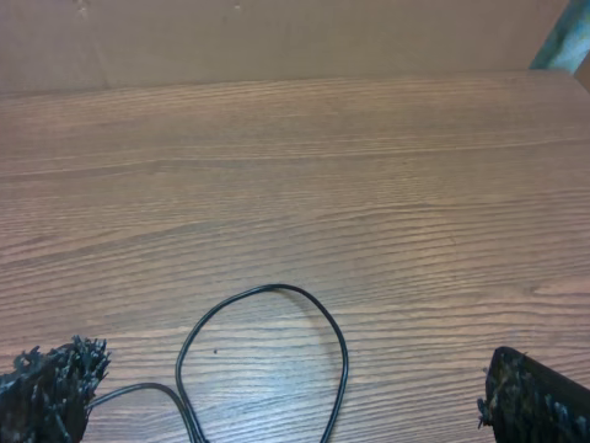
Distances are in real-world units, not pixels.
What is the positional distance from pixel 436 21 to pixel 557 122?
229 millimetres

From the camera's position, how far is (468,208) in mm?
477

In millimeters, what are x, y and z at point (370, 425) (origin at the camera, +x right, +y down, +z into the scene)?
(64, 173, 339)

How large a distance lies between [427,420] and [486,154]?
0.352m

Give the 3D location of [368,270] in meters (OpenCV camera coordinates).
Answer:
(0.078, 0.052, 0.424)

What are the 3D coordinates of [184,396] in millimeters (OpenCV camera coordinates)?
(-95, 151, 345)

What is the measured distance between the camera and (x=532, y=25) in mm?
593

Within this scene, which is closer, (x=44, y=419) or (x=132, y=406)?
(x=44, y=419)

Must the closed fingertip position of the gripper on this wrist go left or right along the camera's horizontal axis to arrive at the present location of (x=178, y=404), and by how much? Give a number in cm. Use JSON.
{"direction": "left", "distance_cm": 9.9}

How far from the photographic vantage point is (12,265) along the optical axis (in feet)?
1.351

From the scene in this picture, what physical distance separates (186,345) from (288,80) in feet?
1.371

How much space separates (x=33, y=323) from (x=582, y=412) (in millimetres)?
435

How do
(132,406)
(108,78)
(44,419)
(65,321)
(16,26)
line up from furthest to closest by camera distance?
(108,78) → (16,26) → (65,321) → (132,406) → (44,419)

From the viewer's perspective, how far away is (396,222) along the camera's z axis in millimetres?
462

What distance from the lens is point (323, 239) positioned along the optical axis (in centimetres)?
44.5

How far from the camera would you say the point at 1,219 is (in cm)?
44.3

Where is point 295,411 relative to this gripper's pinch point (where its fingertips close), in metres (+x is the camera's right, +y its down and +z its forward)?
(0.001, 0.129, 0.248)

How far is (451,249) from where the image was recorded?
0.444 metres

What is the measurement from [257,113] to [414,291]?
321 mm

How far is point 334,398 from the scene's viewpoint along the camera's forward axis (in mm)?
350

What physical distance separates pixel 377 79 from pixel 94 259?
0.474m

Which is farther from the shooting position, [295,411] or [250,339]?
[250,339]

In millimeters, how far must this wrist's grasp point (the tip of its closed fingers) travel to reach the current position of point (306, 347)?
292

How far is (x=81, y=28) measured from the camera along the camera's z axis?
1.687 feet

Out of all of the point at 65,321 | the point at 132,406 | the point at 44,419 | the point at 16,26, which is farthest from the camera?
the point at 16,26

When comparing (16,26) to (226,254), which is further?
(16,26)

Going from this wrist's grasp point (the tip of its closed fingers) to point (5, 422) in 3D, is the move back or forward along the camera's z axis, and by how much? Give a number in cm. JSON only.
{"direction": "back", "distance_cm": 3.0}
